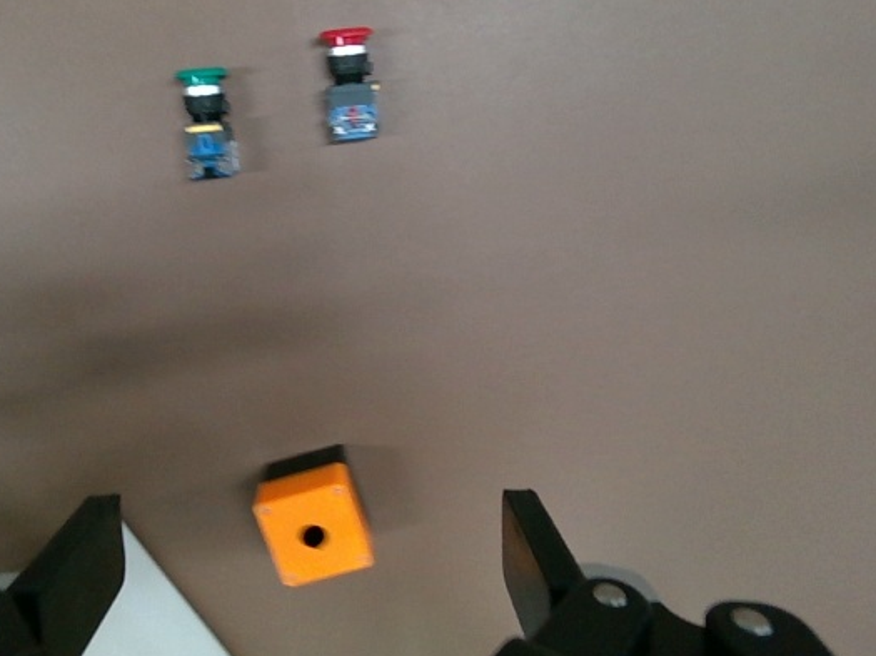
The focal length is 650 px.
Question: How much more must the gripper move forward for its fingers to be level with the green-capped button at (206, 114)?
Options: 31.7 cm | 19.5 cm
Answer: 31.7 cm

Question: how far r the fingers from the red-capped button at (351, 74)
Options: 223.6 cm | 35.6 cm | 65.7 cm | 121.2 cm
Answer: 35.6 cm

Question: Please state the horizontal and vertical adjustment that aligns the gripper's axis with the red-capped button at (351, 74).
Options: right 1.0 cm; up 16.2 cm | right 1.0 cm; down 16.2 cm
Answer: right 1.0 cm; up 16.2 cm

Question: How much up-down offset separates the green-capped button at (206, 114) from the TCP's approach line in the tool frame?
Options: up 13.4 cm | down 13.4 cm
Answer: up 13.4 cm

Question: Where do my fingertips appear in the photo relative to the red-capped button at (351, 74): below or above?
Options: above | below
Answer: below

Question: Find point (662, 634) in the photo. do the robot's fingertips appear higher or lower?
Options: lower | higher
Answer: higher

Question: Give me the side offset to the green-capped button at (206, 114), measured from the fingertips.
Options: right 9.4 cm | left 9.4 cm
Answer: left 9.4 cm

